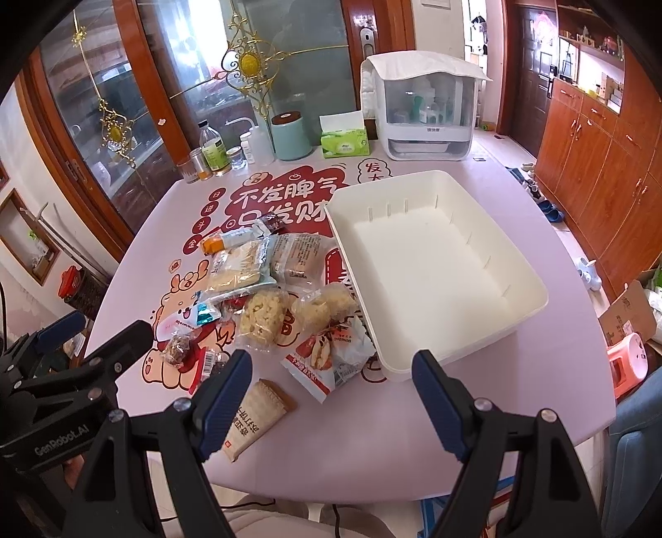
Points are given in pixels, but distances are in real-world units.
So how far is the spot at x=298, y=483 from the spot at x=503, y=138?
3.434 m
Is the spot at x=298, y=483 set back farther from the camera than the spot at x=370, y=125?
nope
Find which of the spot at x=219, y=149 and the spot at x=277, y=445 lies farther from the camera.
the spot at x=219, y=149
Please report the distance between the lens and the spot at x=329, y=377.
0.269 m
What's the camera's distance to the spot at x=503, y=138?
2.115 m
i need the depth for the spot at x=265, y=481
0.241 m
